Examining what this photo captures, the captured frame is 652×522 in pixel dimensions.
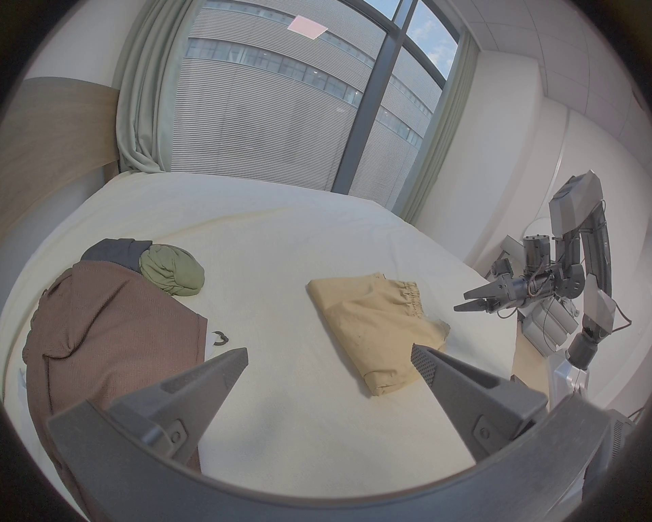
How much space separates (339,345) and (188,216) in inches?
20.26

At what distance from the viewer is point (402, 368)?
21.2cm

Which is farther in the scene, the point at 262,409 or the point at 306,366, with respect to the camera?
the point at 306,366

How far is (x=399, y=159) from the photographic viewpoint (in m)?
1.580

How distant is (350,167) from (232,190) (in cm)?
100.6

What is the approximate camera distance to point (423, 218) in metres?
1.905

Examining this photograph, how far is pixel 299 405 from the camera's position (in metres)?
0.178

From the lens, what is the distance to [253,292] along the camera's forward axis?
305 mm

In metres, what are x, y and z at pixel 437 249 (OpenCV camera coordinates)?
(0.660, -0.071, 0.940)

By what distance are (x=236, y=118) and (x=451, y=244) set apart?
7.397 ft

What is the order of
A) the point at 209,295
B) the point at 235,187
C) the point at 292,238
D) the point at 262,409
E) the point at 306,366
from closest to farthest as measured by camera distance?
the point at 262,409, the point at 306,366, the point at 209,295, the point at 292,238, the point at 235,187

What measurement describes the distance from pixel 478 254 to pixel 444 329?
7.305 feet

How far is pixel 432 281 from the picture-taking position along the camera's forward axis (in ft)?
1.843

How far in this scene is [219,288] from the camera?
0.926 ft

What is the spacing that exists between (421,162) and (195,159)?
1.915 meters

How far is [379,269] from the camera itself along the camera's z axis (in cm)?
51.3

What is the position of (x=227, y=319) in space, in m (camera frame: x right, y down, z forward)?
(-0.153, 0.089, 0.243)

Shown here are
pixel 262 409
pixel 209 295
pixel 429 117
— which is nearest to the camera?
pixel 262 409

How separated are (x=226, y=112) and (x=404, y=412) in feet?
4.856

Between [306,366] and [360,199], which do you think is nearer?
[306,366]

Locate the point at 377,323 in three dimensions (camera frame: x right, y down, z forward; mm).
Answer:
(83, 100, 269)

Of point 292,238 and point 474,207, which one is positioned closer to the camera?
point 292,238

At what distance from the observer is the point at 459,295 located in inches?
21.48
